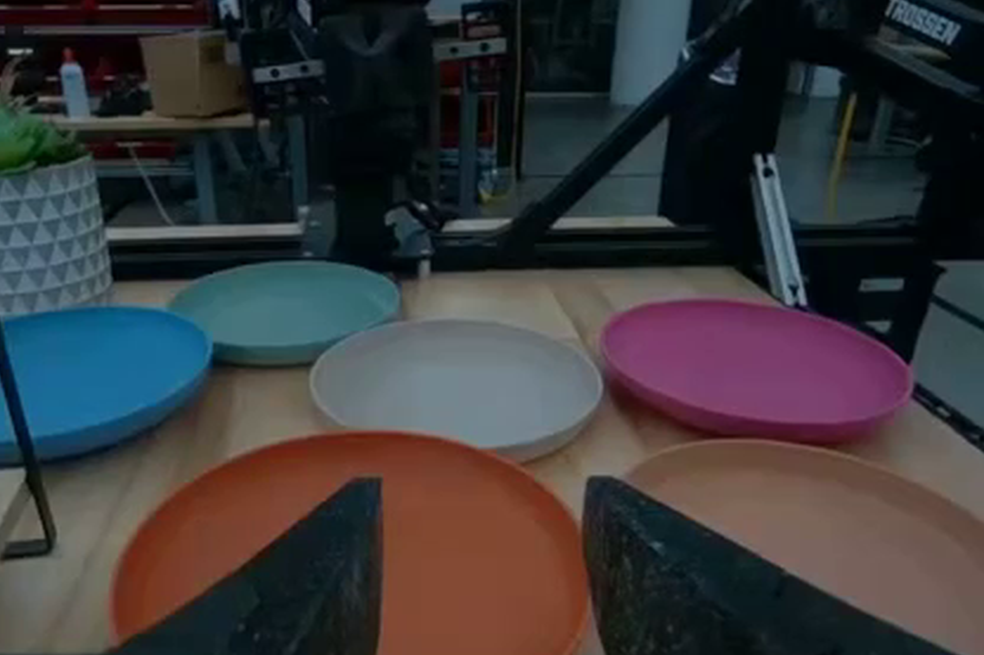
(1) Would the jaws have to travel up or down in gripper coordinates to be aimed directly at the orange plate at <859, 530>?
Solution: Down
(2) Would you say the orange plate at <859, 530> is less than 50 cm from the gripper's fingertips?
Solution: Yep
